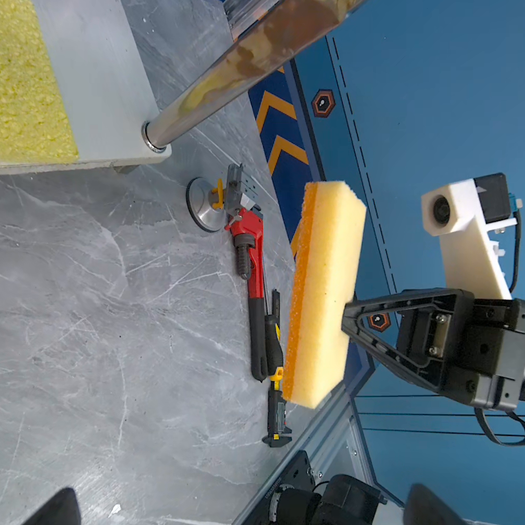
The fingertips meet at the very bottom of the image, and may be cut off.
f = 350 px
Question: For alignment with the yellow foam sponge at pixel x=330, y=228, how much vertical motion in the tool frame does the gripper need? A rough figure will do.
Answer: Moving 4 centimeters up aligns it.

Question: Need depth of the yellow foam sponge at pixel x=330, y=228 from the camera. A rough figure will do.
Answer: Depth: 18 centimeters.

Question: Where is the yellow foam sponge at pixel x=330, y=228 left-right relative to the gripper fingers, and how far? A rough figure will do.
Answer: Estimate: 5 centimeters right.

